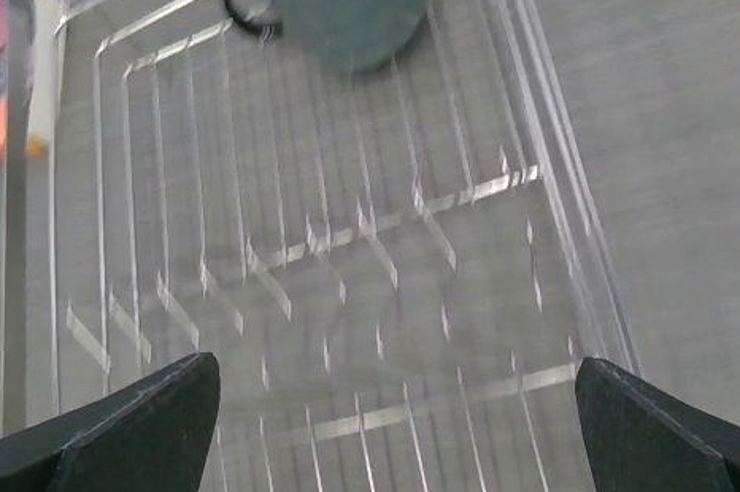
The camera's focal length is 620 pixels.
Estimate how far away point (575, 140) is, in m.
0.359
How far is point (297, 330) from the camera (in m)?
0.395
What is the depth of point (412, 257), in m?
0.379
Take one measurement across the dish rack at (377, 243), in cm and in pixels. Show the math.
Actual span ≈ 32.8 cm
Edges: (6, 318), (594, 209)
Span in pixels = √((594 - 6)² + (318 - 209)²) = 598 px
